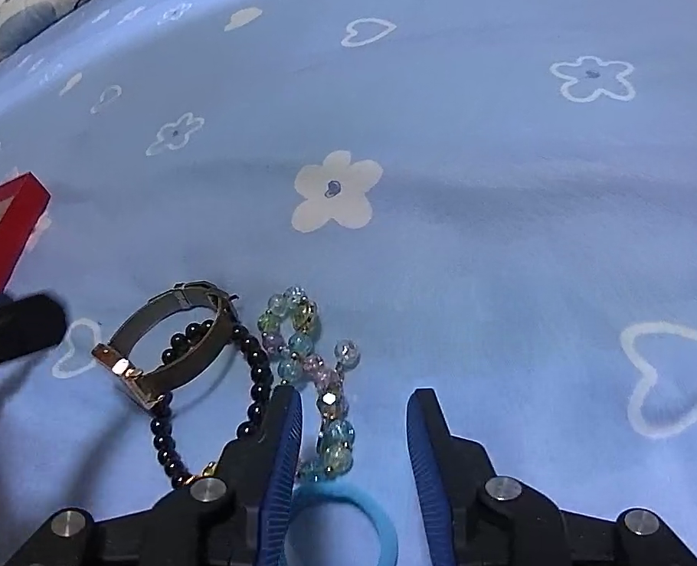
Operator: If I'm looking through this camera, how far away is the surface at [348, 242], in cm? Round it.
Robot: 18 centimetres
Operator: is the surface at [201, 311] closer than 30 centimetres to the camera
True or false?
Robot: True
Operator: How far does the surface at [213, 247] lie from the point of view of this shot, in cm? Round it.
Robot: 21 centimetres
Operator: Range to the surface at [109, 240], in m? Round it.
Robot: 0.24 metres
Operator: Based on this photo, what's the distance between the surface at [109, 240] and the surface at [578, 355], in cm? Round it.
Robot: 24 centimetres
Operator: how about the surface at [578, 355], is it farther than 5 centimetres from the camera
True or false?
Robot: True
